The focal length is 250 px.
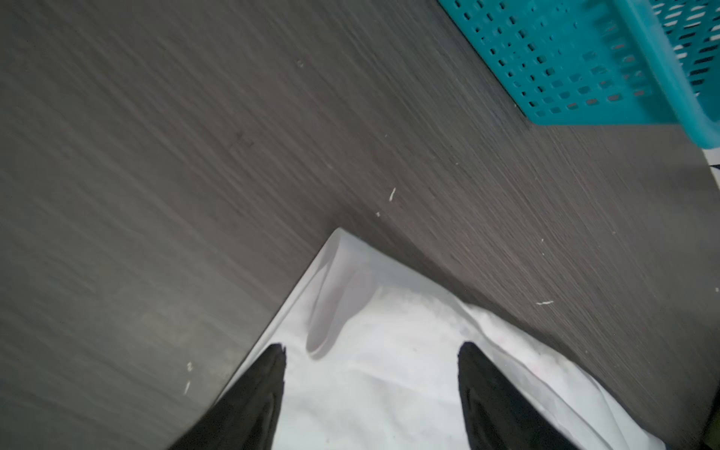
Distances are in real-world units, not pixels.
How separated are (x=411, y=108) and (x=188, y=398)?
0.740ft

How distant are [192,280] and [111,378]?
0.058 meters

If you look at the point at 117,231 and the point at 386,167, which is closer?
the point at 117,231

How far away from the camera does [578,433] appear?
25.1cm

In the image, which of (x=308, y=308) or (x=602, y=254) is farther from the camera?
(x=602, y=254)

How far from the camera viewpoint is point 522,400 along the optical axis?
6.6cm

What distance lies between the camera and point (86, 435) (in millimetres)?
128

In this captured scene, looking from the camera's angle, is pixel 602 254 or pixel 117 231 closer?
pixel 117 231

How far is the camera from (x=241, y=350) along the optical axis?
0.153m

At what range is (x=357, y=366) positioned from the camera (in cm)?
17.6

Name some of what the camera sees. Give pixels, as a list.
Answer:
- teal mesh basket [584, 58]

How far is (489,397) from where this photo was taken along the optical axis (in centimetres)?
7.0

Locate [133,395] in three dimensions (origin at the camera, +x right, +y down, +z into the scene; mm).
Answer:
(-125, 89, 135)

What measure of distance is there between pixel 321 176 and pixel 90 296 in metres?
0.134

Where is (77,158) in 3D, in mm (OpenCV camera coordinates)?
(-146, -28, 127)

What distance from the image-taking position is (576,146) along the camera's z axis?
0.258m

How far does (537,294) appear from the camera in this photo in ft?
0.782

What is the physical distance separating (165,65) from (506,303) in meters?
0.293
